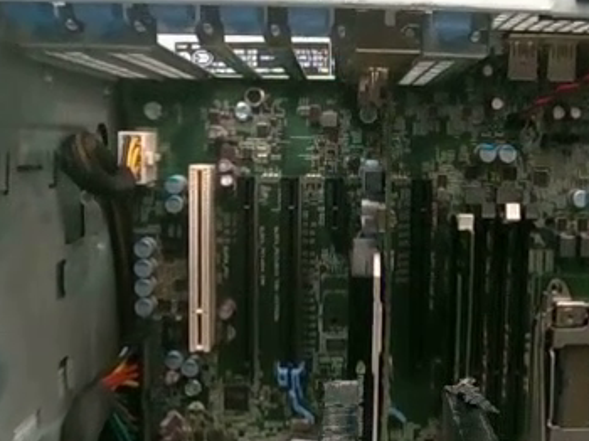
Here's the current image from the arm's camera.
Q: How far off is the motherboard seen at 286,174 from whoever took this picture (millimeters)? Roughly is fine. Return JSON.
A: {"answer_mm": 315}
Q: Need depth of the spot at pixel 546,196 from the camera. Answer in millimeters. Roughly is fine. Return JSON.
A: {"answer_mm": 307}
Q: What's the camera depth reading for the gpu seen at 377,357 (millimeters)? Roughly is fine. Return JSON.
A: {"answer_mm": 245}
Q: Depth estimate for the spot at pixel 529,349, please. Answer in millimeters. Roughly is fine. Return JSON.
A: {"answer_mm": 313}
